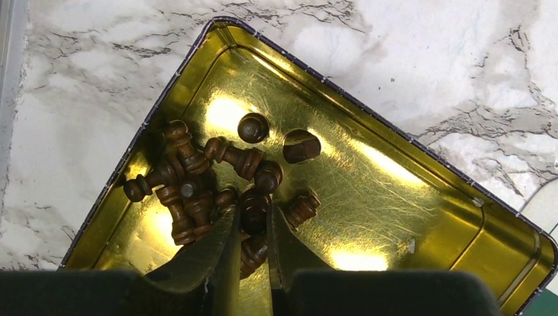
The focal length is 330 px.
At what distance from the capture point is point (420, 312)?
0.031 m

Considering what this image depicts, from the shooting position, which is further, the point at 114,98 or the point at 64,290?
the point at 114,98

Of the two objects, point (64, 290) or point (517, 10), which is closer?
point (64, 290)

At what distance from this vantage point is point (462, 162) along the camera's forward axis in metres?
0.181

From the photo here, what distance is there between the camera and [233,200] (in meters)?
0.167

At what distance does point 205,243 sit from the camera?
9.7 centimetres

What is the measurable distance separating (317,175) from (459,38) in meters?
0.101

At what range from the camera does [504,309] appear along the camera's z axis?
0.457 feet

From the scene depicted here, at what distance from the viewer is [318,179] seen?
180 millimetres

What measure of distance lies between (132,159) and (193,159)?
0.094 feet

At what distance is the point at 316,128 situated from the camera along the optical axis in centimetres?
17.6

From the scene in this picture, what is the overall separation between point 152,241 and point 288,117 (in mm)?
104

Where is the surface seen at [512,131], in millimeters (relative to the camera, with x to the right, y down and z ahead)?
(125, -14, 179)

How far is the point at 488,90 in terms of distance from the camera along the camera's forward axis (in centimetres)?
17.7

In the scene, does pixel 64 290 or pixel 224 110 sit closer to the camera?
pixel 64 290

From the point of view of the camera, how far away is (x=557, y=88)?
0.177 metres

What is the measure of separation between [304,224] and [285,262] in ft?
0.338

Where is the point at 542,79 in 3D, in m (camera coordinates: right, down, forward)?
(0.137, -0.041, 0.176)

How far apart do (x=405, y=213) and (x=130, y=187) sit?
0.143m

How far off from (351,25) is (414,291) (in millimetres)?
163

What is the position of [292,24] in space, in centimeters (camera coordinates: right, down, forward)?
(0.7, -6.8, 17.3)
